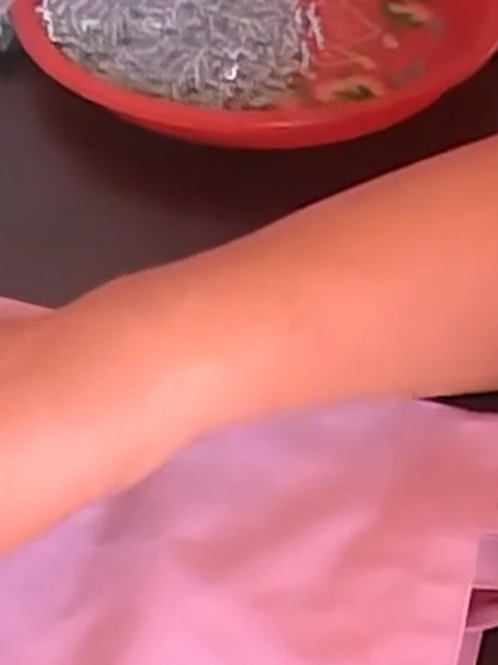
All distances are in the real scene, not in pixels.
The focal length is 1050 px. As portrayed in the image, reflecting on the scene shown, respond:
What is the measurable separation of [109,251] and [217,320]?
0.353 m

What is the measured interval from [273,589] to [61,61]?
0.937ft

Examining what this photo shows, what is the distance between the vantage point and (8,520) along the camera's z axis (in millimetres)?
265

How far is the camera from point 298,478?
12.87 inches

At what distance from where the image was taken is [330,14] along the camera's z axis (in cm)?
53.5

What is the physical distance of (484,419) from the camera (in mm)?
341

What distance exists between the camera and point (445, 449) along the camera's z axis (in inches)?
13.06

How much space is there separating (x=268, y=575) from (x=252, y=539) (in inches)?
0.59

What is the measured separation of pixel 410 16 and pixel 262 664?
1.218ft

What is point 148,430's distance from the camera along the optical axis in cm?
27.6

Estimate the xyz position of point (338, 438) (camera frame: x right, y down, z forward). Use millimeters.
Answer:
(29, 34, 336)

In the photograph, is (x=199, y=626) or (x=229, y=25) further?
(x=229, y=25)

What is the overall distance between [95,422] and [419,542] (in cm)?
9.8

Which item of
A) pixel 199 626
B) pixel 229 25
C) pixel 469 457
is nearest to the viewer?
pixel 199 626

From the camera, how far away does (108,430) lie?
0.272 m

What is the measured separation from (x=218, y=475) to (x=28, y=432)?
0.081 m

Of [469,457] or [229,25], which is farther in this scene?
[229,25]

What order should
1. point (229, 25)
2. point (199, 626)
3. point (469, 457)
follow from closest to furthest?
point (199, 626)
point (469, 457)
point (229, 25)

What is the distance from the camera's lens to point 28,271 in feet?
2.056

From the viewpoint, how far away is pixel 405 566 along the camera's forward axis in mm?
290

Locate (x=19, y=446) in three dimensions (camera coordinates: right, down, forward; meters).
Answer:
(-0.056, 0.028, 0.263)

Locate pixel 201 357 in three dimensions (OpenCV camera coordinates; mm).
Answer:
(-12, 7, 280)
